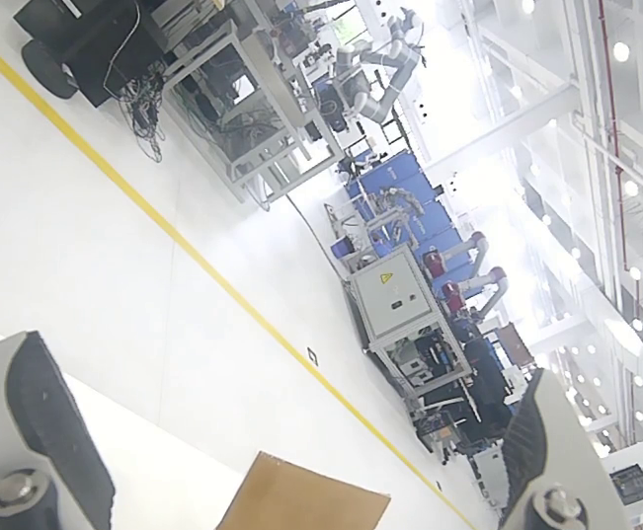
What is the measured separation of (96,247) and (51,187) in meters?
0.257

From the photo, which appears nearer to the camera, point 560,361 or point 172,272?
point 172,272

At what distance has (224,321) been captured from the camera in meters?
2.453

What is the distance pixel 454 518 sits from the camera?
4.941 m

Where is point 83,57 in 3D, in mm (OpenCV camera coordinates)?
(-1074, -931, 2246)

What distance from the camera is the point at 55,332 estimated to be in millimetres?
1394

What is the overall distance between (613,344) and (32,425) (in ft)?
27.898

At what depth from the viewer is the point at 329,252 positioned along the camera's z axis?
5749mm

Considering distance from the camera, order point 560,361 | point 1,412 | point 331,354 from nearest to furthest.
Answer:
point 1,412, point 331,354, point 560,361

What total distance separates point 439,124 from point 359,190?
1972 mm

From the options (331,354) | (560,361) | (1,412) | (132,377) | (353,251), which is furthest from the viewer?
(560,361)

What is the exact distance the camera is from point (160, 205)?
97.40 inches

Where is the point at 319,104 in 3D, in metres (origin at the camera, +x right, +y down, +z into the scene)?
(-0.018, -1.271, 4.033)

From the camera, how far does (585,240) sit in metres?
7.319

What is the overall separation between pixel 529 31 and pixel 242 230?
5.403 m

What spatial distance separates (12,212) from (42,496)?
5.648ft

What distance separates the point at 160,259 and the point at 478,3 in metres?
6.430

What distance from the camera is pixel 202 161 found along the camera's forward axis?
3.387 m

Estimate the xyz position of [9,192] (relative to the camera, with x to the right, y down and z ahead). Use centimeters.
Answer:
(-101.1, -23.6, 154.1)

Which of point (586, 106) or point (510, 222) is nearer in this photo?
point (586, 106)

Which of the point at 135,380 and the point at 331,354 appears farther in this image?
the point at 331,354

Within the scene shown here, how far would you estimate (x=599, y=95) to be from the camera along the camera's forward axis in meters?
6.073

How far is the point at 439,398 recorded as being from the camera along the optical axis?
5514 mm
